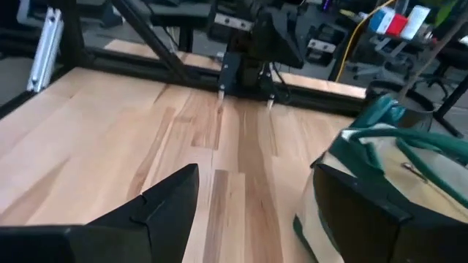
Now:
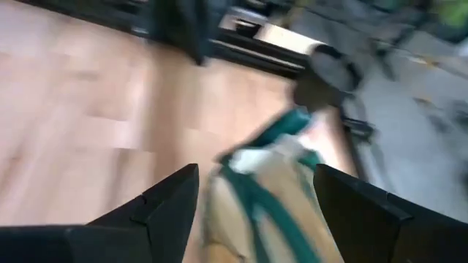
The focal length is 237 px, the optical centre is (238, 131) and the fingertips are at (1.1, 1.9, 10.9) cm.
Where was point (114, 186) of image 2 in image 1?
[214, 200]
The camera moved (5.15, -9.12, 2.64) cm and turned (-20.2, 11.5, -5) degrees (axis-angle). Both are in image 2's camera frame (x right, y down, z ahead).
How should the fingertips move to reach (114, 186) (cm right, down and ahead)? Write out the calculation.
Same point in image 1: (214, 200)
Lens distortion: small
Corrected for the turn = (214, 200) rotated by (20.2, -11.5, 5) degrees = (163, 111)
Parallax in y = 111 - 186 = -75 px
Pixels from centre = 111 - 131 = -20 px
Depth = (focal length · move down - pixels from centre · move ahead) / parallax = (237 · (-9.12) - (-20) · 2.64) / (-75) = (-2161.44 - (-52.8)) / (-75) = -2108.64 / (-75) = 28.1 cm
Right of the camera = (x - centre x) · depth / focal length = (114 - 238) · 28.1 / 237 = -14.7 cm
Down from the camera = (y - centre y) · depth / focal length = (186 - 131) · 28.1 / 237 = 6.5 cm
From the fingertips = (right, down, depth) - fingertips = (-14.7, 6.5, 28.1) - (1.1, 1.9, 10.9) = (-15.8, 4.6, 17.2) cm
If I closed now, would that point be between the fingertips? no
